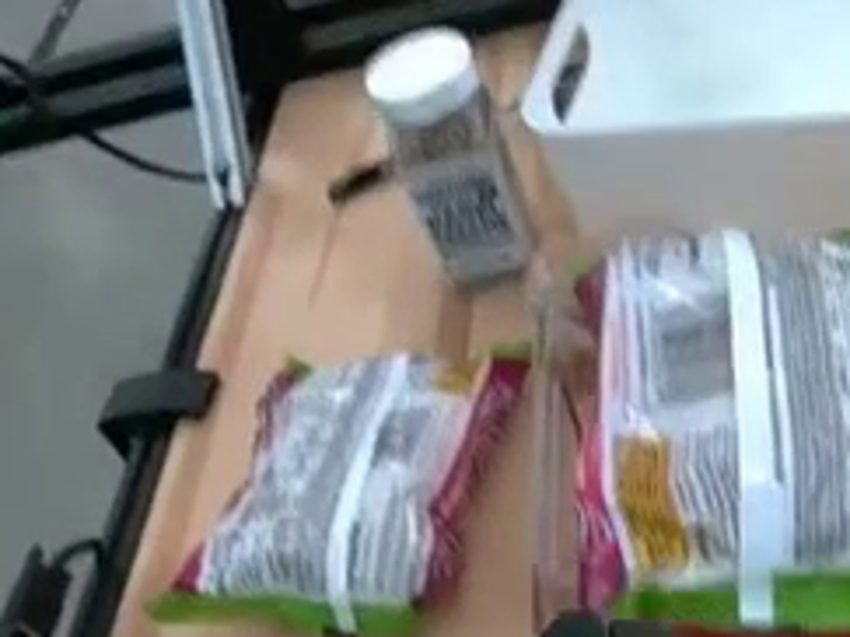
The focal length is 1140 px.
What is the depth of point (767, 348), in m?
0.273
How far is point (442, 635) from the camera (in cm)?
41.4
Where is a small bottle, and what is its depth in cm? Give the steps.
Location: (421, 78)
Opposite edges: (408, 35), (494, 283)
Size in pixels = √((494 − 408)² + (283 − 35)²) = 262 px
True size ≈ 11.1 cm
Distance from the camera = focal length × true size ÷ size in pixels = 1140 × 11.1 ÷ 262 = 48.3 cm
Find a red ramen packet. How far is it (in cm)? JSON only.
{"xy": [330, 554], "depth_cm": 39.5}
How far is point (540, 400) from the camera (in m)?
0.451
